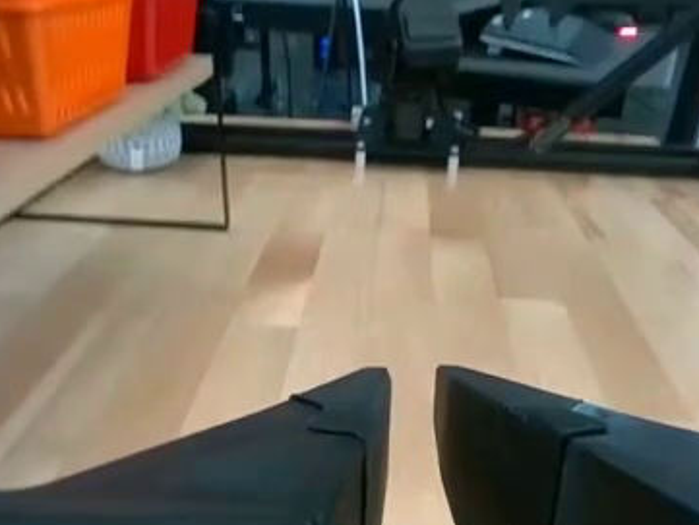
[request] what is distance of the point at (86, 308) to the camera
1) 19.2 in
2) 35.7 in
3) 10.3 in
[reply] 1
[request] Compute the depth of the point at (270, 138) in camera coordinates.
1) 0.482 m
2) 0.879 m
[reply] 2
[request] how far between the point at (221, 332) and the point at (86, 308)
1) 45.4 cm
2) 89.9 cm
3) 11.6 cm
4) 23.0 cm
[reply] 3
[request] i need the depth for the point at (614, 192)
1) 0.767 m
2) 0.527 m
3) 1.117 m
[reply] 1
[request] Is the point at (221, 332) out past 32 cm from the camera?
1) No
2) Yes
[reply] 2
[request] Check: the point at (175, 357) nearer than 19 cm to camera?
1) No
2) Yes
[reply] 1
